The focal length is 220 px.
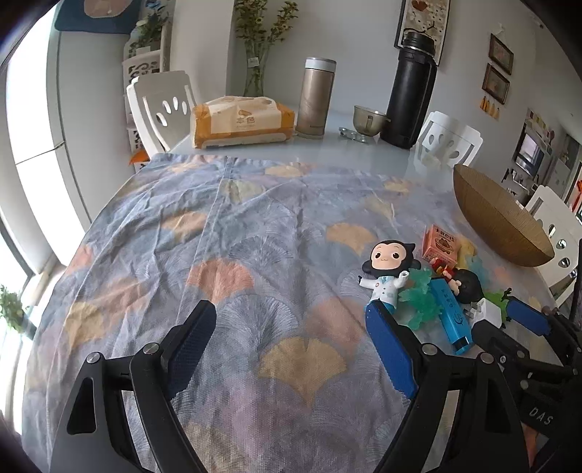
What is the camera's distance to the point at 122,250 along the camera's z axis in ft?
0.564

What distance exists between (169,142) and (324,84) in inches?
16.88

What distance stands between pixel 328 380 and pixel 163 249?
172 millimetres

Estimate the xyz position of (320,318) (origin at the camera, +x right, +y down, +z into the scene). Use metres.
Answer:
(0.024, 0.055, 0.155)

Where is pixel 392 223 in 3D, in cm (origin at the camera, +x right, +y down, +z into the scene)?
(12.9, -2.4, 25.6)

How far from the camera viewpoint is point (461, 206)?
0.276m

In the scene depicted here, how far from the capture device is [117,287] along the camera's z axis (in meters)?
0.144

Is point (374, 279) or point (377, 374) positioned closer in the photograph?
point (377, 374)

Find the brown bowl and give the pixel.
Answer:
(502, 226)

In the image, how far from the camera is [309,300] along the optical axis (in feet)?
0.545

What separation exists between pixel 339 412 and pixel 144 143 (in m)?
0.608

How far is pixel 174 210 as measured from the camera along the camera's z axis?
0.222 meters

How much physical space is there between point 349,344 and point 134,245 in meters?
0.207

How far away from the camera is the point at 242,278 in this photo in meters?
0.173

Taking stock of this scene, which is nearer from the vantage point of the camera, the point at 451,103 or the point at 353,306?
the point at 353,306

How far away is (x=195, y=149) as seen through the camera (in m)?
0.352

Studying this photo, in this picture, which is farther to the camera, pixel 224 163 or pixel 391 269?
pixel 224 163

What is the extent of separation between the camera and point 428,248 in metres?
0.208
